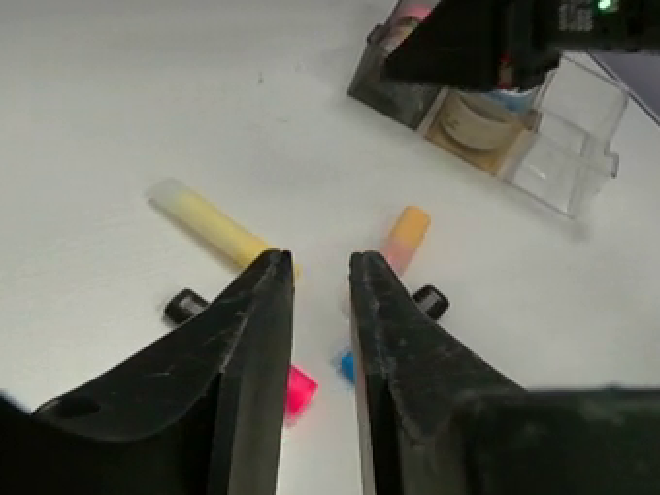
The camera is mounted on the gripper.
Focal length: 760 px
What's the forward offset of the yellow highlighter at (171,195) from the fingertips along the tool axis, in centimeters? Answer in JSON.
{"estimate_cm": 25}
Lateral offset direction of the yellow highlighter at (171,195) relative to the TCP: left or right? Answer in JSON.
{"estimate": "left"}
